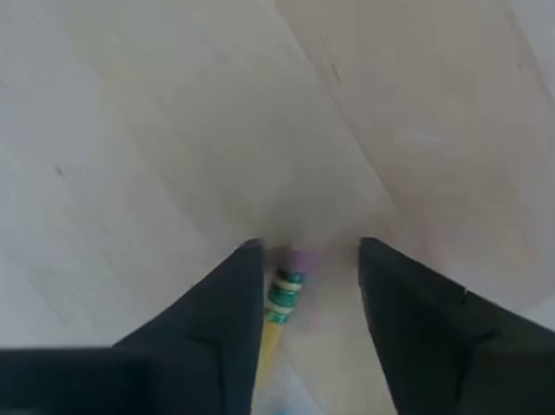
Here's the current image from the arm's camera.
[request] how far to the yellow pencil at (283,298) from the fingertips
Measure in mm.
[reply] 15 millimetres
